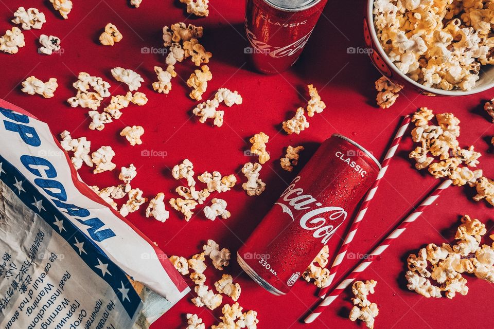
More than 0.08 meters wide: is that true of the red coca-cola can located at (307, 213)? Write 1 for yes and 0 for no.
0
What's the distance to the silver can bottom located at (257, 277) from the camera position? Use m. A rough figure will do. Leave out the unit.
0.35
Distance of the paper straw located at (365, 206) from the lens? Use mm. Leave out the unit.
391
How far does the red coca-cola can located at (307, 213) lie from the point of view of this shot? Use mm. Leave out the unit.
348
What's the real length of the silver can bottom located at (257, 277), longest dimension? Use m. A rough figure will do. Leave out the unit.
0.05
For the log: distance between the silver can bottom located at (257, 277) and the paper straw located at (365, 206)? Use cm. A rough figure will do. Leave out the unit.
12
